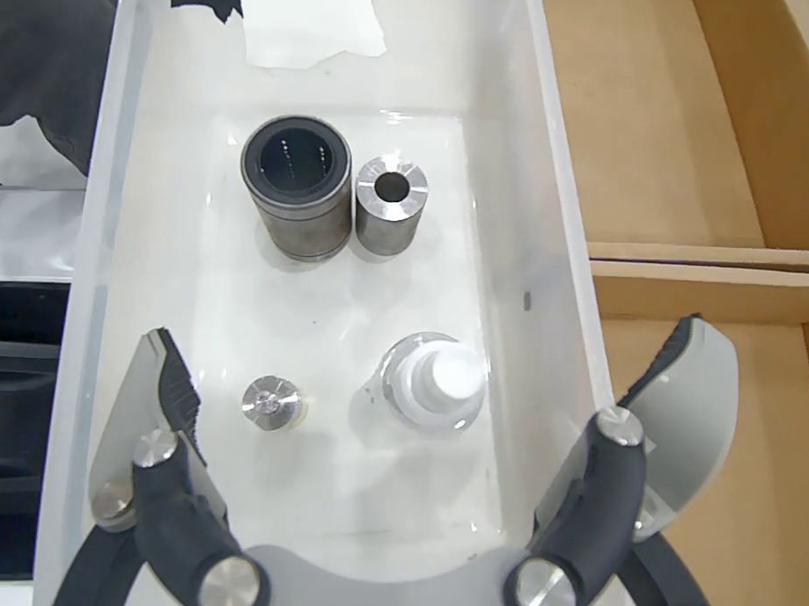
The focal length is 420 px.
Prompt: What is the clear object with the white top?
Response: It is a clear bottle with a white cap.

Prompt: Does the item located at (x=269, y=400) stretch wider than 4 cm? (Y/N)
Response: N.

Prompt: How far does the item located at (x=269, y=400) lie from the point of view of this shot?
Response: Somewhere near 18.9 cm.

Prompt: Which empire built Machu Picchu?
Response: The Inca Empire

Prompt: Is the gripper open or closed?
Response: It is open.

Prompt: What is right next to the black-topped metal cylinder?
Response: A smaller silver metal cylinder with a hole in its top is right next to it.

